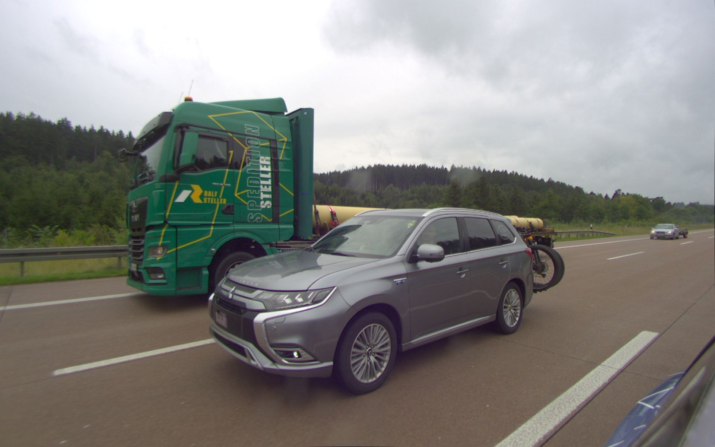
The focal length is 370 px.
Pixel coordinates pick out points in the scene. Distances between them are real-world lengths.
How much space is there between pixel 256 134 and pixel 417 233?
3630 mm

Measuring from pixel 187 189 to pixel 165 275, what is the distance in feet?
5.34

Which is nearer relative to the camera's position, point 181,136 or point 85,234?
point 181,136

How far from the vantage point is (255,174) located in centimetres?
689

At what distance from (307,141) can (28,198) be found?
59.9 meters

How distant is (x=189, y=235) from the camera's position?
637cm

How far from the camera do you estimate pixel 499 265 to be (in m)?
4.84

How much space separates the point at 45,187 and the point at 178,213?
6948cm

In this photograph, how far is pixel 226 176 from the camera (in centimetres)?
655

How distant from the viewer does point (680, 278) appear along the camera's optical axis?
32.0 ft

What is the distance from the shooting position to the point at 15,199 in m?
50.3

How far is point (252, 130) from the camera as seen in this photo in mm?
6947

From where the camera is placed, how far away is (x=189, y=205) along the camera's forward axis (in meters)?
6.37

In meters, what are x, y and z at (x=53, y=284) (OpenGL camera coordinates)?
(-6.84, -1.43, -8.44)

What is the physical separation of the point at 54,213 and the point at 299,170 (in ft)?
201

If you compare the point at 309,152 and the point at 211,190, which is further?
the point at 309,152

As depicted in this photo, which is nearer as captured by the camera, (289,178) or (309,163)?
(289,178)

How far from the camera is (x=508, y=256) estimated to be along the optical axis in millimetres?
4845

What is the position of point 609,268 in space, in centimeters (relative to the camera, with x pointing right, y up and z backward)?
(820, -150, -1181)

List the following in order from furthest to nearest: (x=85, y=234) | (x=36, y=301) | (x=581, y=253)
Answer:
(x=85, y=234)
(x=581, y=253)
(x=36, y=301)

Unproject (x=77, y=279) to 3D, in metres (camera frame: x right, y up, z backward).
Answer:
(-6.76, -1.43, -9.09)

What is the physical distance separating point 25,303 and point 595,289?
11.3 meters

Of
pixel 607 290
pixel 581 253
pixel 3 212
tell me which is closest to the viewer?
pixel 607 290
